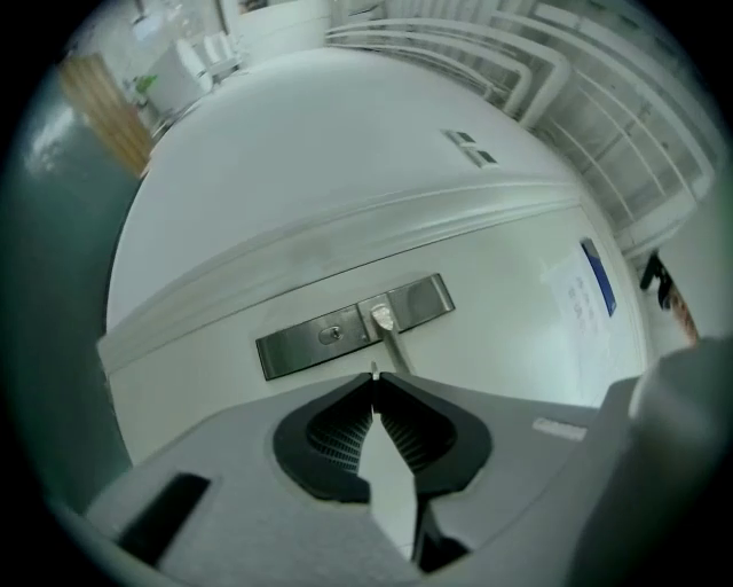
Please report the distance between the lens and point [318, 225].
28.1 cm
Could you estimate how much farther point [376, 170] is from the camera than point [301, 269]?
7.1 cm
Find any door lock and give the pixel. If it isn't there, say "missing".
[308, 342]
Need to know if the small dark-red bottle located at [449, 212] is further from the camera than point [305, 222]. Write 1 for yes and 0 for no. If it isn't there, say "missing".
missing
